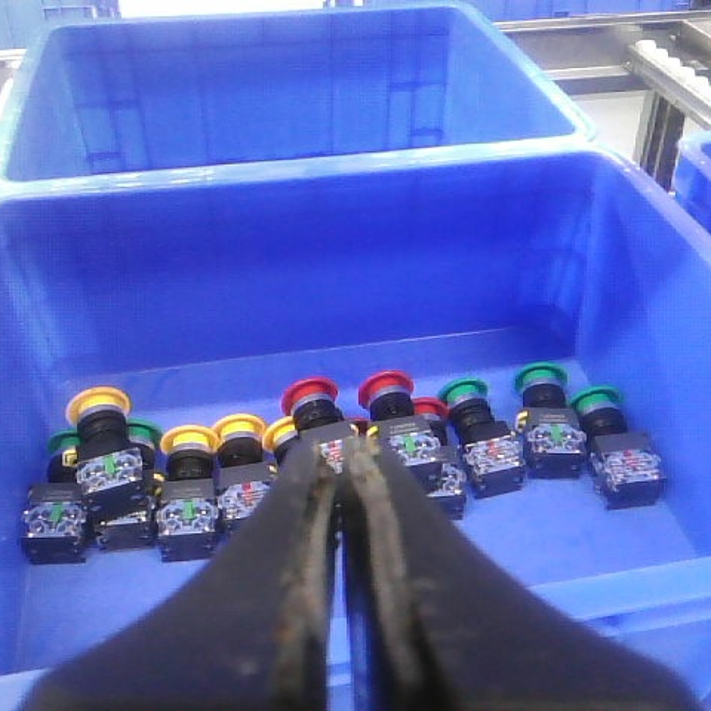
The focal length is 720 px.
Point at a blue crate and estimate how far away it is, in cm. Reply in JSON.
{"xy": [113, 97], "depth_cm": 73.9}
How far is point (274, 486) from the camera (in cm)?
10.7
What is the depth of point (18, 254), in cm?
46.7
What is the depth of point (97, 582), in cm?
42.8
